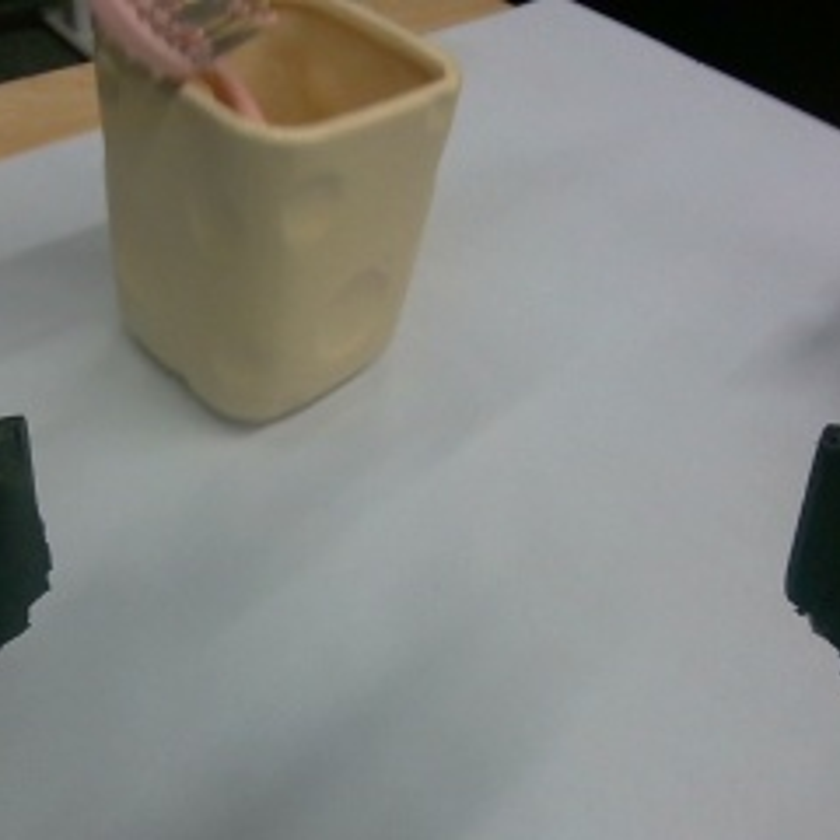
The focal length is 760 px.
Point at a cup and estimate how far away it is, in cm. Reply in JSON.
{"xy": [278, 225], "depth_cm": 19.3}
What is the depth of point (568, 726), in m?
0.210
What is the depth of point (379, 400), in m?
0.279
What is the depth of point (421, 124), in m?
0.205
